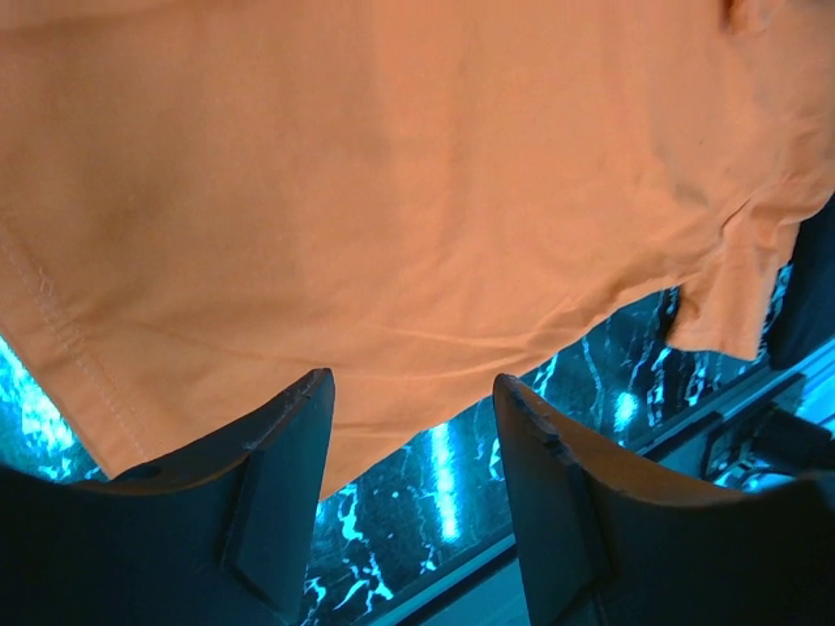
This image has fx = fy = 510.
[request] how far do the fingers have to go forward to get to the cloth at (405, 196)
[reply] 11.1 centimetres
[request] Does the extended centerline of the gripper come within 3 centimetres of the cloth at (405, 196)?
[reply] Yes
